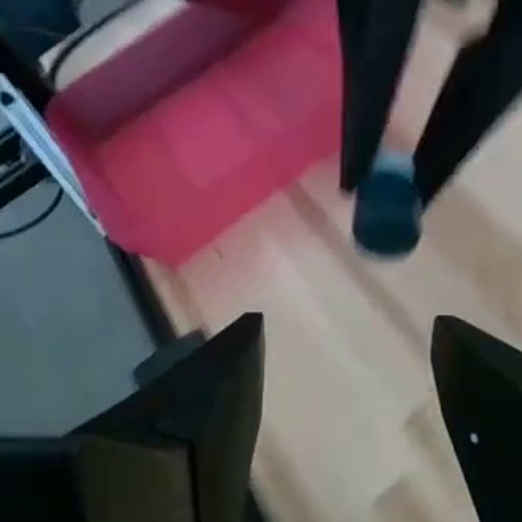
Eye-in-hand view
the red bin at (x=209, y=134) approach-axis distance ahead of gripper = 37.2 centimeters
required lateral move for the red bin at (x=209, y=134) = left
